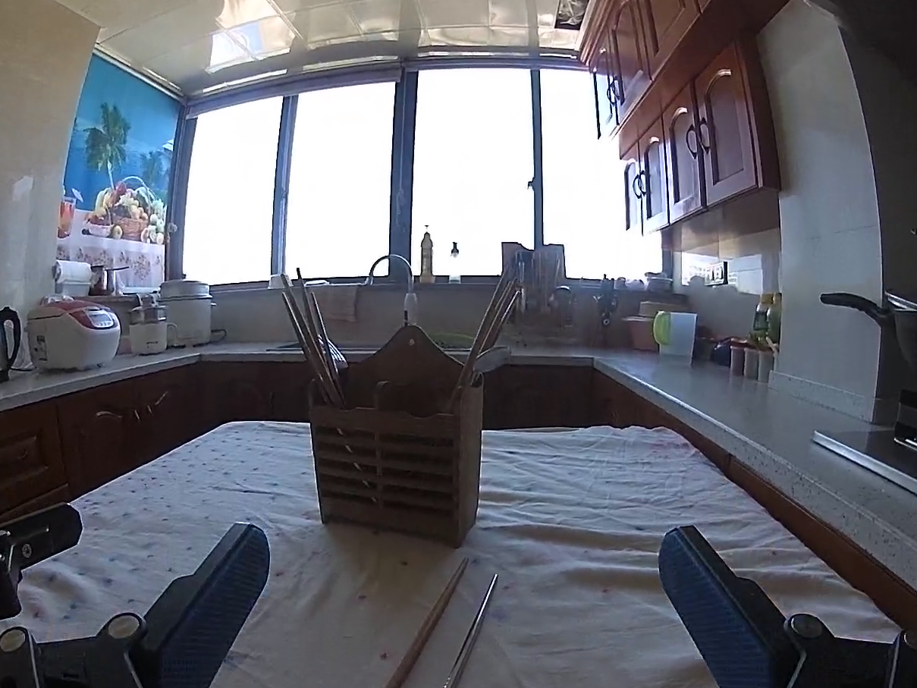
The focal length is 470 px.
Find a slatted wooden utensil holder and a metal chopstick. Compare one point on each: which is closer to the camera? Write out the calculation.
Slatted wooden utensil holder: pixel (395, 460), depth ≈ 39.4 cm
Metal chopstick: pixel (471, 639), depth ≈ 26.4 cm
Compare the depths: 26.4 < 39.4
Closer to the camera: metal chopstick
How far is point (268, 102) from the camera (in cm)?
208.3
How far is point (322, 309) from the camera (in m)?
2.043
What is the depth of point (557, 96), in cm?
201.5
